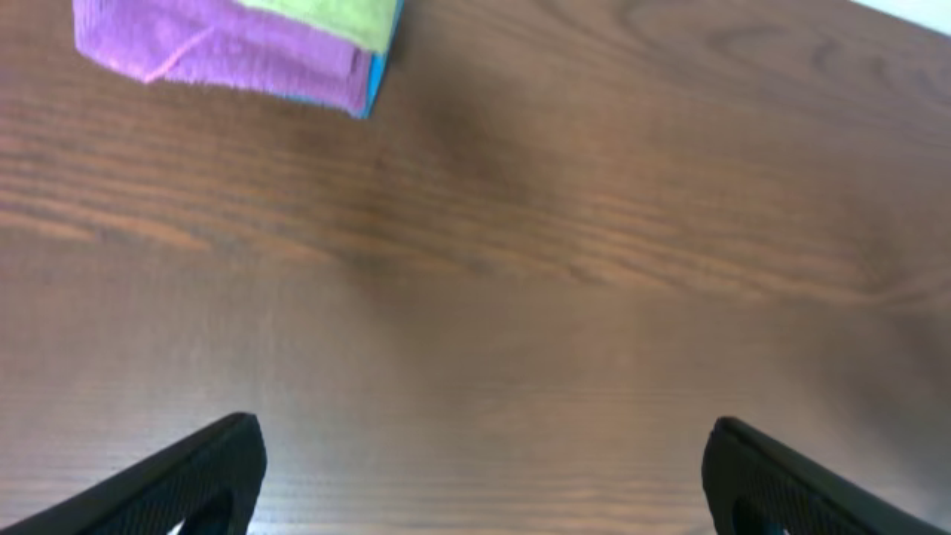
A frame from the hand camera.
- Need to align with the purple cloth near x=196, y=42: what's my horizontal and vertical correction?
[A] right: 0.155 m, then up: 0.068 m
[B] left: 0.155 m, then up: 0.068 m
[C] right: 0.155 m, then down: 0.068 m
[D] left: 0.155 m, then down: 0.068 m
- B
- how far forward along the approach axis is the purple cloth relative to the finger tips
[A] 0.218 m
[B] 0.107 m
- A
